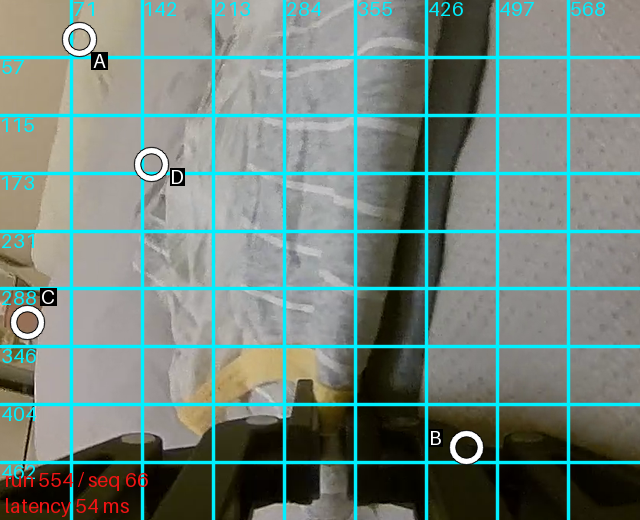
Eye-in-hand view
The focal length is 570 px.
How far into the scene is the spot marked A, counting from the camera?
approx. 87.4 centimeters
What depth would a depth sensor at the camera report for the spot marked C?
approx. 153.1 centimeters
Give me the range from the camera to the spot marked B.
approx. 9.1 centimeters
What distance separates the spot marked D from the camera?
approx. 40.7 centimeters
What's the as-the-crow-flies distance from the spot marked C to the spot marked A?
approx. 97.3 centimeters
